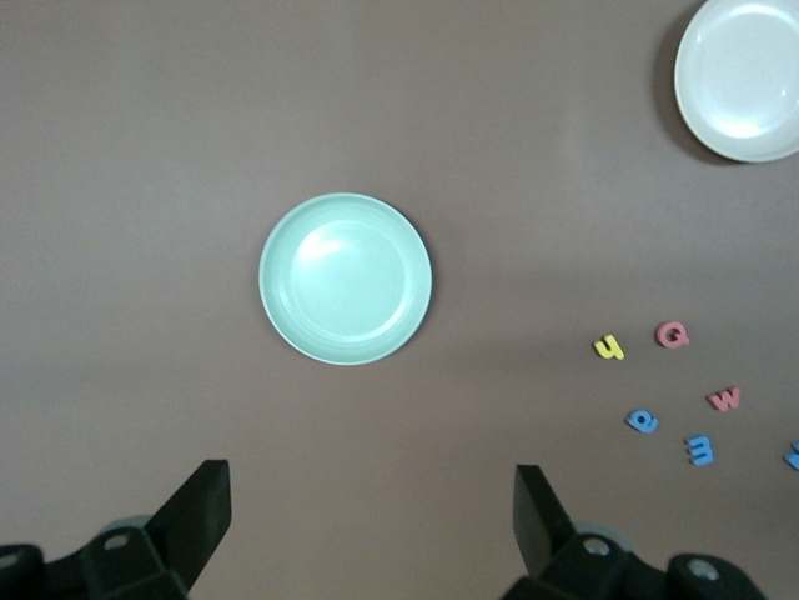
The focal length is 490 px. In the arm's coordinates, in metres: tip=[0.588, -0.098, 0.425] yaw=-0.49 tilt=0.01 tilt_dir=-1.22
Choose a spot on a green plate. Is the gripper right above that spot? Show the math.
Green plate: at (345, 274)
Spot straight below the gripper: (391, 323)
Offset right in the image ≈ -0.053 m
Offset up in the image ≈ 0.060 m
Image right, in the arm's axes = (cos(yaw), sin(yaw)) = (cos(-0.49), sin(-0.49)) = (0.882, -0.471)
Image up, in the arm's axes = (-sin(yaw), cos(yaw)) = (0.471, 0.882)
Move = offset right × image right + offset up × image up = -0.053 × (0.882, -0.471) + 0.060 × (0.471, 0.882) = (-0.018, 0.078) m
Target = tip + move = (0.588, -0.098) + (-0.018, 0.078) = (0.570, -0.020) m
Distance to move = √((-0.018)² + 0.078²) = 0.080 m
Lined up (within 0.02 m)? 0.080 ≥ 0.02, so no
